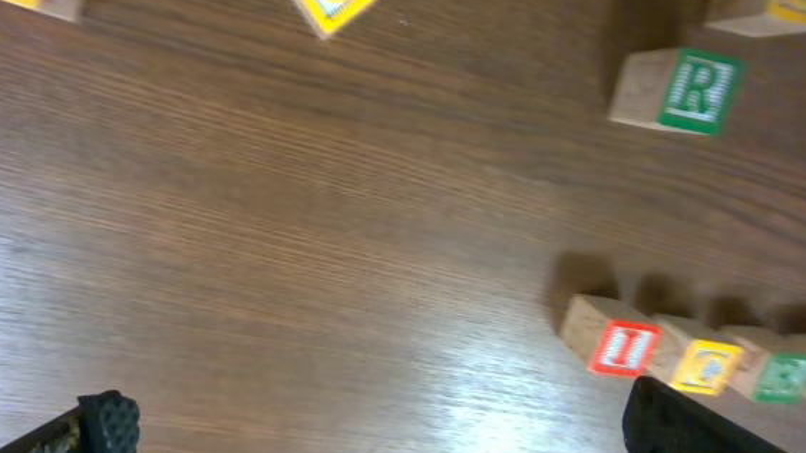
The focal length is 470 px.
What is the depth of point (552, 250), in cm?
23.8
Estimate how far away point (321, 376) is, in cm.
24.5
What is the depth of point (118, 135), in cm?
19.3
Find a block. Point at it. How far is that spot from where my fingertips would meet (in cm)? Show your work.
Where the fingertips would meet: at (362, 415), depth ≈ 9.5 cm
Block: at (679, 82), depth ≈ 18.6 cm
Forward = object depth − fingertip depth = 18.6 − 9.5 = 9.1 cm
Right of the fingertips ≈ 12.7 cm
Down from the fingertips ≈ -10.2 cm
Straight-line distance = √(forward² + right² + down²) = √(9.1² + 12.7² + (-10.2)²) = 18.7 cm
